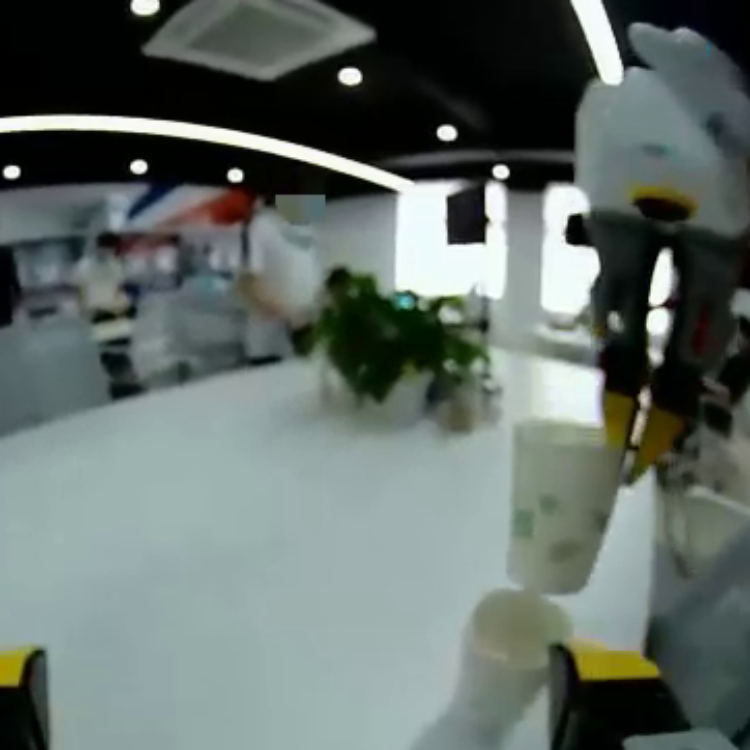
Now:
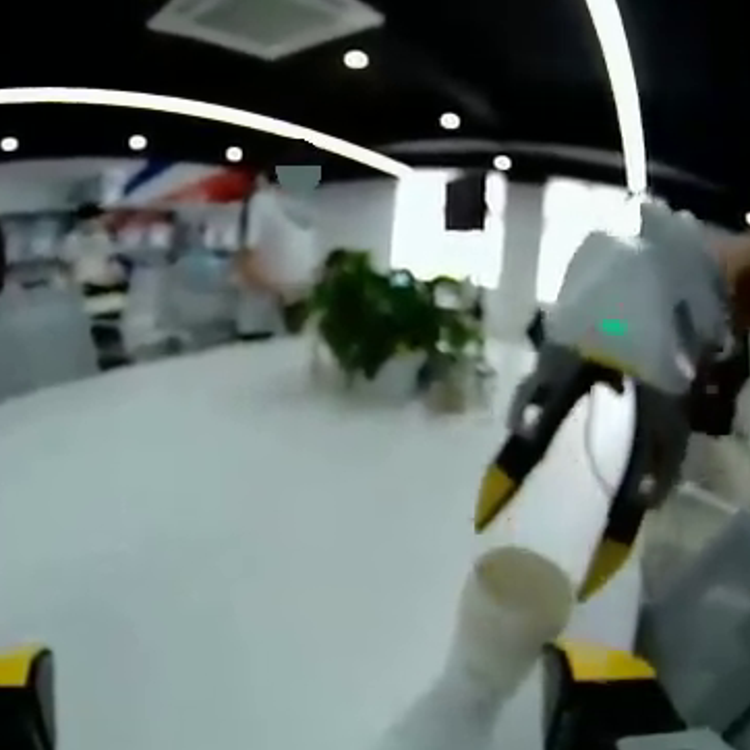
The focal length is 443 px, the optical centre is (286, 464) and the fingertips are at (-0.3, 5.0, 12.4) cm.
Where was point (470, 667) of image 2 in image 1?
[476, 701]
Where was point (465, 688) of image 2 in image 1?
[472, 718]
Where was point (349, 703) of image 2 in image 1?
[360, 725]
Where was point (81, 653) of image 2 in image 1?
[98, 674]
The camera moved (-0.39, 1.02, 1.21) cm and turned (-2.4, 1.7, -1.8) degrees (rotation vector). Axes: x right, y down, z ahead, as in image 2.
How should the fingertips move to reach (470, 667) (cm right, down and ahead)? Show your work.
Match in image 1: (476, 701)
Lens distortion: too large to triangulate
Depth ≈ 24.4 cm
Right of the camera ≈ 11.8 cm
Down from the camera ≈ 12.9 cm
Offset = (right, down, depth) − fingertips = (11.8, 12.9, 24.4) − (-0.3, 5.0, 12.4) = (12.1, 7.9, 12.0) cm
Would closing now pinch that exact spot? no
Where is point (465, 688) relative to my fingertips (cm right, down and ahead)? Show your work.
Match in image 1: (472, 718)
Lens distortion: too large to triangulate
Depth ≈ 28.2 cm
Right of the camera ≈ 13.4 cm
Down from the camera ≈ 16.8 cm
Offset = (right, down, depth) − fingertips = (13.4, 16.8, 28.2) − (-0.3, 5.0, 12.4) = (13.7, 11.8, 15.8) cm
Would closing now pinch that exact spot? no
